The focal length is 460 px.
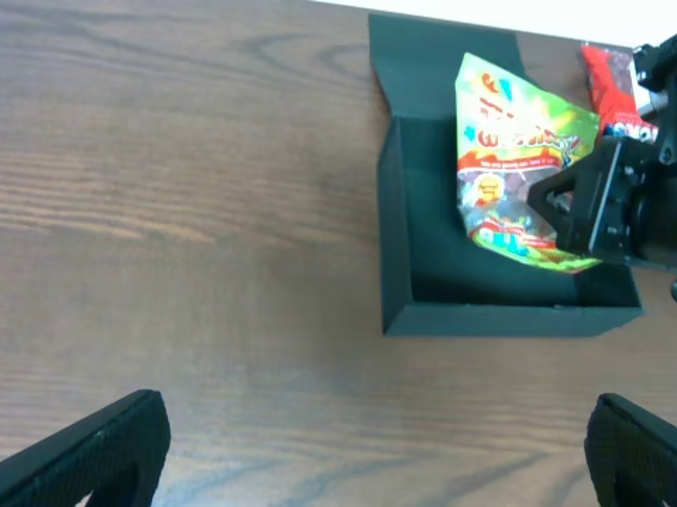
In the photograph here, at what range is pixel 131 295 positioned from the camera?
1.278 ft

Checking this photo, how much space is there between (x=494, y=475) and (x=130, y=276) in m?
0.339

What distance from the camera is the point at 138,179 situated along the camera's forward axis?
17.26 inches

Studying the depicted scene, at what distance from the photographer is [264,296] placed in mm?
401

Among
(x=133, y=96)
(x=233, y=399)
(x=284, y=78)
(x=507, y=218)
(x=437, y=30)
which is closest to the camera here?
(x=507, y=218)

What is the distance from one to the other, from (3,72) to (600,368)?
641 mm

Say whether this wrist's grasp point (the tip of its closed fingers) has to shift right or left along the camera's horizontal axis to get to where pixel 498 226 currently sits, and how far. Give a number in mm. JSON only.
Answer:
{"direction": "right", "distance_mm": 115}

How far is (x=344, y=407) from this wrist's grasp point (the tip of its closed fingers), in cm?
28.6

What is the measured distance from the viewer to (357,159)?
475 mm

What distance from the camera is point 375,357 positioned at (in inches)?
15.23

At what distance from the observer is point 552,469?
0.360 m

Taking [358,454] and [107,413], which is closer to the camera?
[107,413]

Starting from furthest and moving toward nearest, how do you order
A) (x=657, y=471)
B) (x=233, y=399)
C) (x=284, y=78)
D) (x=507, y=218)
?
(x=284, y=78), (x=233, y=399), (x=507, y=218), (x=657, y=471)

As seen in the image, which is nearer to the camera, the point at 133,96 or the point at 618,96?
the point at 133,96

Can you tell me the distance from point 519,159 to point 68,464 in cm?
33.8

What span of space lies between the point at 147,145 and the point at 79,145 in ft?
0.196

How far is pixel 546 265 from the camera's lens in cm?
34.0

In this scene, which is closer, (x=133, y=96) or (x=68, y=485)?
(x=68, y=485)

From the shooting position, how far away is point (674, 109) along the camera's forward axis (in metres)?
0.228

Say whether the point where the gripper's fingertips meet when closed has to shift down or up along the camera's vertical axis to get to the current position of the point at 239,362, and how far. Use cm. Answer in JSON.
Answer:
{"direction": "down", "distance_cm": 5.4}

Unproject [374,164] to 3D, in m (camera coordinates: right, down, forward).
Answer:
(0.038, -0.093, 0.475)

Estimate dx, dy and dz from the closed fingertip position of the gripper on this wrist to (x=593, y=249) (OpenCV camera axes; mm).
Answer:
(128, -36, 137)

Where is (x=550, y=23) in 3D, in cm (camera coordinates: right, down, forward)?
(29.0, -31.6, 60.2)

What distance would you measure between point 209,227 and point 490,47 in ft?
1.391

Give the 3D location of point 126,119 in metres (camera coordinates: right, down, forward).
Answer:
(-0.208, -0.133, 0.467)

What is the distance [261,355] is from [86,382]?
129 millimetres

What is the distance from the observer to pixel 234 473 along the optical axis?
0.339 metres
